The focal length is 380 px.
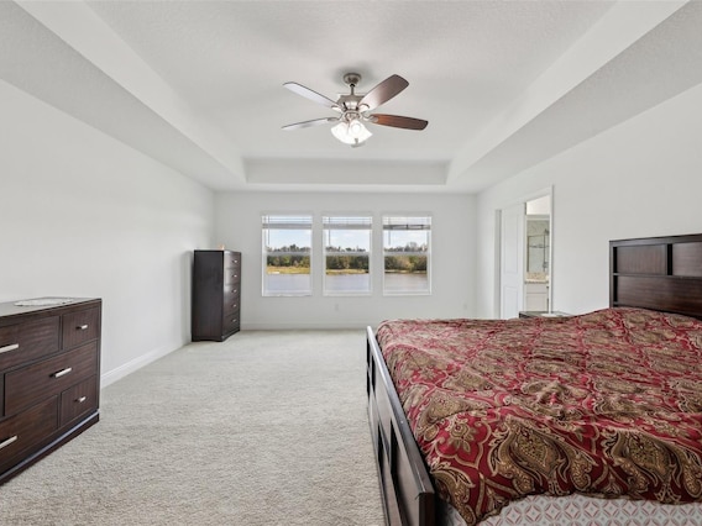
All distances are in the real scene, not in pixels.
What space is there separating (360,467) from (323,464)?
224mm

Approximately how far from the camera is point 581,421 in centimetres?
114

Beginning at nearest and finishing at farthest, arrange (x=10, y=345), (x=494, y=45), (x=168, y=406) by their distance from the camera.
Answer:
1. (x=10, y=345)
2. (x=494, y=45)
3. (x=168, y=406)

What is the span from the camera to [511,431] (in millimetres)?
1051

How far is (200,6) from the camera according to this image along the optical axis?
2.27m

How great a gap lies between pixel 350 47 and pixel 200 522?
9.76 feet

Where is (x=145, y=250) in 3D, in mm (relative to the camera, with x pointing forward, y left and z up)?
(4378, 2359, 150)

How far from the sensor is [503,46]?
103 inches

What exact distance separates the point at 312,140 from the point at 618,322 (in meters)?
3.81

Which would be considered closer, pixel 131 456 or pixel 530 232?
pixel 131 456

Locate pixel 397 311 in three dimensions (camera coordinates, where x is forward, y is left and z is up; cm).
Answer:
(676, -84, -88)

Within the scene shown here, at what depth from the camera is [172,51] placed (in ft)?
8.98

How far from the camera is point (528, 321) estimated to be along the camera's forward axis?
2964 millimetres

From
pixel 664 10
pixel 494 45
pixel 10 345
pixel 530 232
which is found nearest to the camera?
pixel 664 10

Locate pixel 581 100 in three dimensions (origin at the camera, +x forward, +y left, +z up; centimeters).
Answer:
(276, -171, 121)

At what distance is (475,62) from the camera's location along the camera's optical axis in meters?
2.85

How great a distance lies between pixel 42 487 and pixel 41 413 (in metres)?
0.47

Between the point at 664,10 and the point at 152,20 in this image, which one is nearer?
the point at 664,10

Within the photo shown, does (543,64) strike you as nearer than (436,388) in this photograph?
No

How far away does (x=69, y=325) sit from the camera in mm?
2615

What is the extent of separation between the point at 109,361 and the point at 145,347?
661mm

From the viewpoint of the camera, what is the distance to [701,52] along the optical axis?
2.11 metres

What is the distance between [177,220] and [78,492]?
12.2 ft
